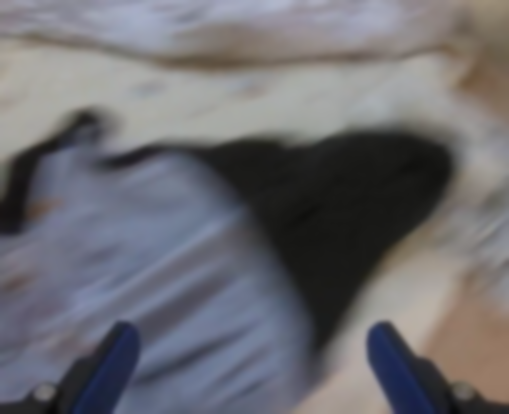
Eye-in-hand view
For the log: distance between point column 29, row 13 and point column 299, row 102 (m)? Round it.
0.87
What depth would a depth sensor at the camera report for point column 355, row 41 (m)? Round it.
0.47
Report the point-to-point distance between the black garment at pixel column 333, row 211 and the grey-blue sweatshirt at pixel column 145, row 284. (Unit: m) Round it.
0.19
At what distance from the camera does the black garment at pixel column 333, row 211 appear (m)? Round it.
0.29
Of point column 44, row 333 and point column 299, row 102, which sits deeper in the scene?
point column 299, row 102
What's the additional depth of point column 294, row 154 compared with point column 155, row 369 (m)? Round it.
0.10
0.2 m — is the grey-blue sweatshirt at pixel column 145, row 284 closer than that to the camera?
No
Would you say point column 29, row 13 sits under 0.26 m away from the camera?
No
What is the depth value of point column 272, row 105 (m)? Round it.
0.42
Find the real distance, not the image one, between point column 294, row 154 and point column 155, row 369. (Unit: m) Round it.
0.25
